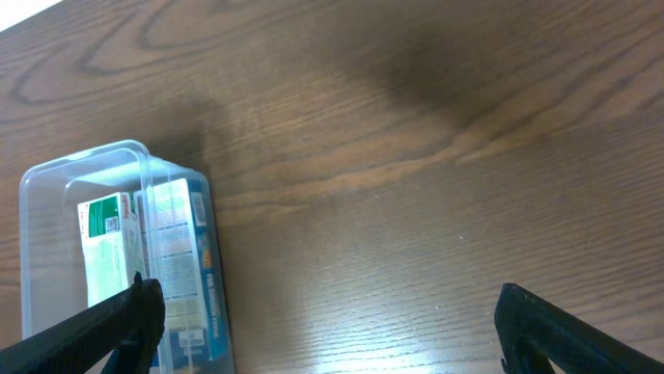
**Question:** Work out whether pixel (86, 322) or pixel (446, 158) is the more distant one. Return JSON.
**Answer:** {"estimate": "pixel (446, 158)"}

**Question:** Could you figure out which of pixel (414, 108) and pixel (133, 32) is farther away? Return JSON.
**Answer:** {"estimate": "pixel (133, 32)"}

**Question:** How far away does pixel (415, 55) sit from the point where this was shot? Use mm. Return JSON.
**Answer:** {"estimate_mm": 310}

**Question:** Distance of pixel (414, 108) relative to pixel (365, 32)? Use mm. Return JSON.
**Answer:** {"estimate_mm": 91}

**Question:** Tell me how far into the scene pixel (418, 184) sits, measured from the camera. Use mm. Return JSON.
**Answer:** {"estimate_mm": 298}

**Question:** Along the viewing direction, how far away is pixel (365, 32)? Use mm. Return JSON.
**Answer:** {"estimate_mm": 325}

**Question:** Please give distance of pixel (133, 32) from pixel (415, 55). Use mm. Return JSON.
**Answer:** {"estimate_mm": 330}

